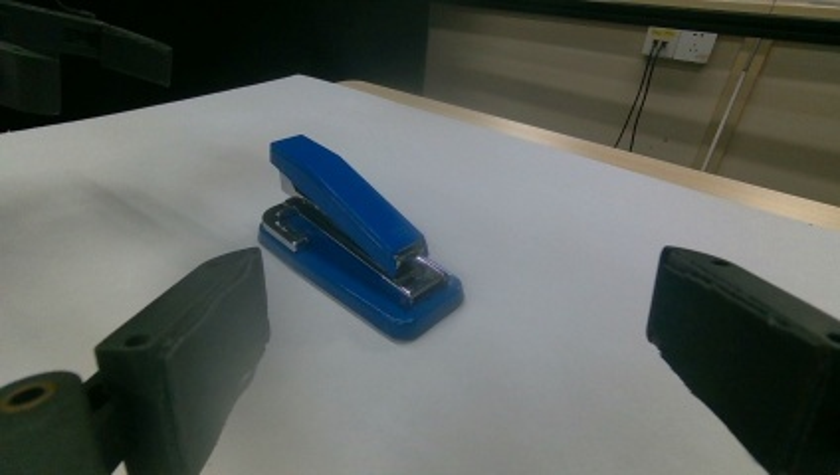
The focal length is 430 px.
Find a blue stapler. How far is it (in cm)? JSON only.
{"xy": [337, 232], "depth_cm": 23.5}
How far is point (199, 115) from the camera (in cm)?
46.7
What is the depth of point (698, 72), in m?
1.202
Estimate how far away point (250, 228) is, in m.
0.281
